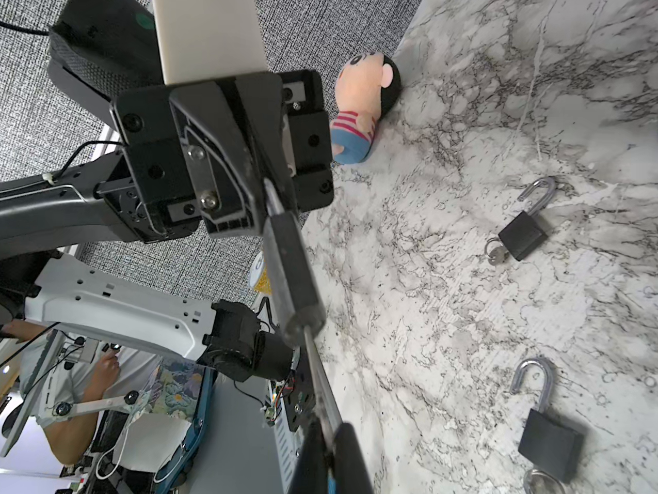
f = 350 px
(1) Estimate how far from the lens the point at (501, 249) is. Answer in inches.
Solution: 11.5 in.
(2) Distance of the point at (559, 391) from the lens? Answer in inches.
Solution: 8.8 in.
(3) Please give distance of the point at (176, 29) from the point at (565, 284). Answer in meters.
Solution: 0.279 m.
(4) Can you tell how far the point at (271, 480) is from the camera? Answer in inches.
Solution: 19.0 in.
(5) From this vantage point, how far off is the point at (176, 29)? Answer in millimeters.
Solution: 151 mm.
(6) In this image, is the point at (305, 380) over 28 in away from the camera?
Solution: No.
